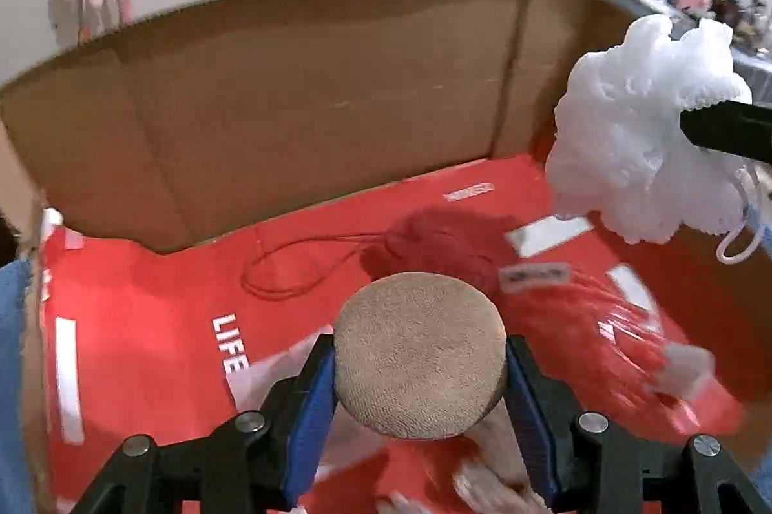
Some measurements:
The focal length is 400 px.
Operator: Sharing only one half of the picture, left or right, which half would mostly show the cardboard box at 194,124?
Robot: Left
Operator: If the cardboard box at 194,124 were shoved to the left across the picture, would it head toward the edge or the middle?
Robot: The edge
